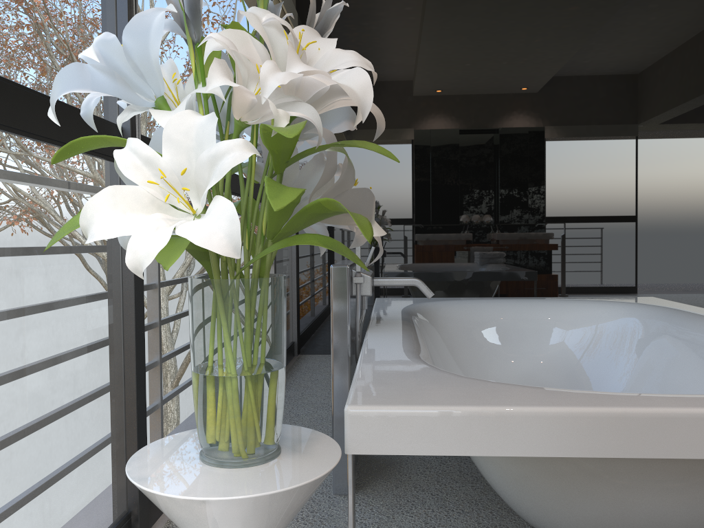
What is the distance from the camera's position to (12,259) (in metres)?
1.95

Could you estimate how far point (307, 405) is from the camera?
2.91 meters

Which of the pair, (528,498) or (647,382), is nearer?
(528,498)

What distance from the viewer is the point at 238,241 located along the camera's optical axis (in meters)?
0.68

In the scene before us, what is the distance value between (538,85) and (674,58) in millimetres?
884

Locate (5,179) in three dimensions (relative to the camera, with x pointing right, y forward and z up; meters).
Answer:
(-1.93, 3.39, 0.43)

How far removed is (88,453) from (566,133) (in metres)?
3.44

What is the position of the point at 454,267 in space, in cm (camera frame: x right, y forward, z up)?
(69, 413, -6)

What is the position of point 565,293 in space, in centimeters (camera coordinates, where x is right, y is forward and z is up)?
(143, 409, -24)

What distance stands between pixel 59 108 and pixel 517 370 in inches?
83.8

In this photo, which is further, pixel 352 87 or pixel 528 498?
pixel 528 498

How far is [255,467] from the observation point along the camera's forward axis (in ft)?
2.75

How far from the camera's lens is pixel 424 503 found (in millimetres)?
1824

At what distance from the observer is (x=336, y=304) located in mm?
1872

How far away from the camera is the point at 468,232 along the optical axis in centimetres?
412

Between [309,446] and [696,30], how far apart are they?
13.8 feet

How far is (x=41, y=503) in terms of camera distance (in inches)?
72.1

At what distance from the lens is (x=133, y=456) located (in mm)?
891

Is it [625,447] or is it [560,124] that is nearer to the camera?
[625,447]

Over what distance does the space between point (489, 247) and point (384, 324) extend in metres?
2.23

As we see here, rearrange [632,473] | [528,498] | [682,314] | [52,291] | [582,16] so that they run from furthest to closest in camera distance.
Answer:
[582,16] → [682,314] → [52,291] → [528,498] → [632,473]

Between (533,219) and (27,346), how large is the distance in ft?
10.3

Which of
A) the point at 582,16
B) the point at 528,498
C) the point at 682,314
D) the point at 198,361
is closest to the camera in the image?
the point at 198,361
